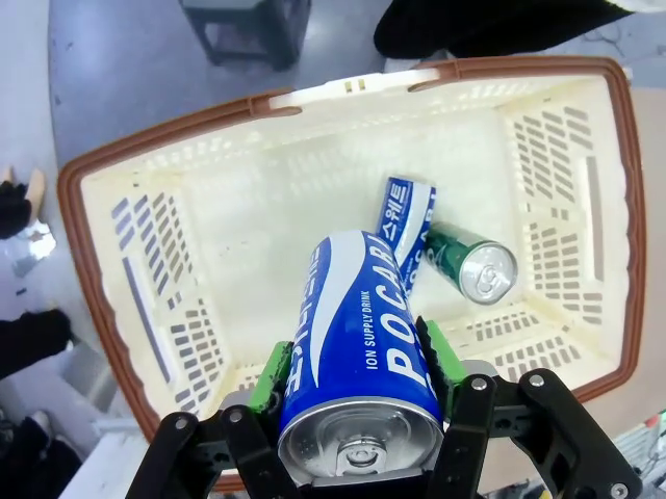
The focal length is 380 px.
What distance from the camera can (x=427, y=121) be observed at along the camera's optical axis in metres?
0.38

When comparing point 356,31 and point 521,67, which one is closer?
point 521,67

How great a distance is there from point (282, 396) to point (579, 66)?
0.25m

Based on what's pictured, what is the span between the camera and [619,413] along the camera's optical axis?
1.577 feet

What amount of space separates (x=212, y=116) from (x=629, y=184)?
27.3cm

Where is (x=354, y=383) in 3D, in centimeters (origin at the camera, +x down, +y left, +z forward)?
(3.5, -0.6, 10.1)

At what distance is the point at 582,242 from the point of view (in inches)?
11.16

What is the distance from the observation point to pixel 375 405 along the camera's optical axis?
9.5 cm

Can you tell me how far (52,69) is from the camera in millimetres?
981

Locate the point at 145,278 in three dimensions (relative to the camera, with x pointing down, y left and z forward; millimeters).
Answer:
(18, 151, 276)

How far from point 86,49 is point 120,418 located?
146.5 cm

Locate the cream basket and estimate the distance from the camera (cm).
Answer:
(157,260), 30.4 cm

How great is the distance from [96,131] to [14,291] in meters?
0.78

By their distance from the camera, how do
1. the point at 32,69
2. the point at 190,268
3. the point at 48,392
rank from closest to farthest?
the point at 190,268, the point at 32,69, the point at 48,392

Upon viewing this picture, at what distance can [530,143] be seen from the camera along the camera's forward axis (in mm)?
334

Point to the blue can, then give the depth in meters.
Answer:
(360, 364), 0.107 meters

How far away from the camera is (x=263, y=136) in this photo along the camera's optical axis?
28.9 cm

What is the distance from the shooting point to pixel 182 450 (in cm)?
8.9

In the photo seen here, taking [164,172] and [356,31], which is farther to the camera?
[356,31]
